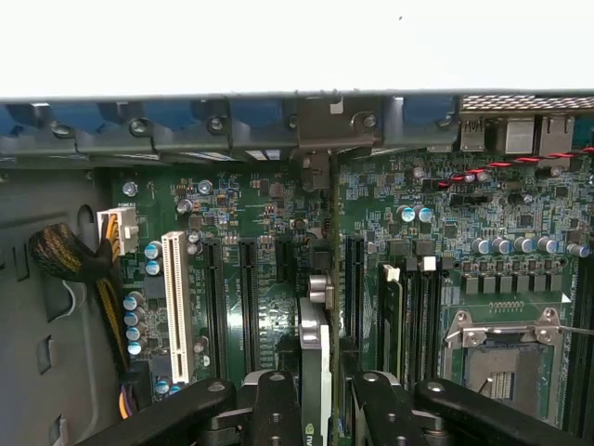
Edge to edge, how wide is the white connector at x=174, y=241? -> about 0.012 meters
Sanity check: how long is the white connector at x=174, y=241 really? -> about 0.087 meters
